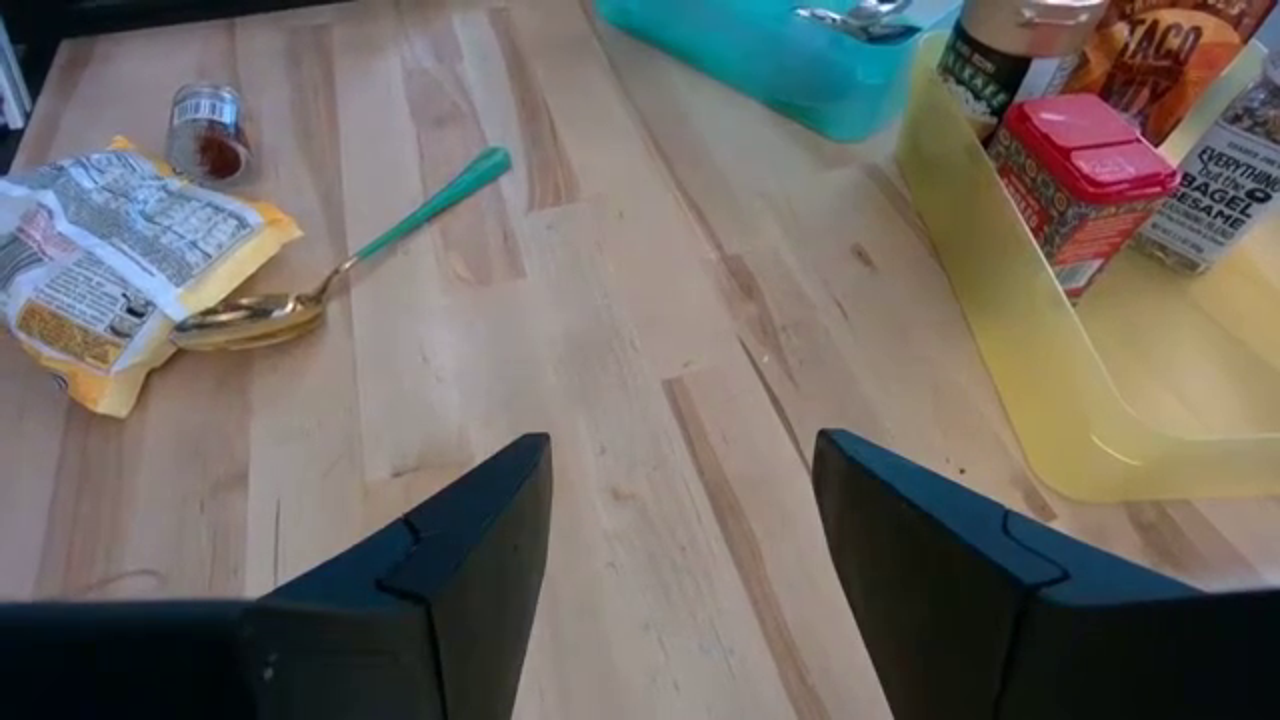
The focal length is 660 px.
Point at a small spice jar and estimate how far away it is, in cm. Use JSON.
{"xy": [1087, 177], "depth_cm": 26.3}
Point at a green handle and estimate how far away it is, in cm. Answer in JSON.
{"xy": [491, 163], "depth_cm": 38.7}
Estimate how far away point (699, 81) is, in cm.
44.4
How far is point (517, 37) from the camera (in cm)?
47.6
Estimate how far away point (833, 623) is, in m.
0.237
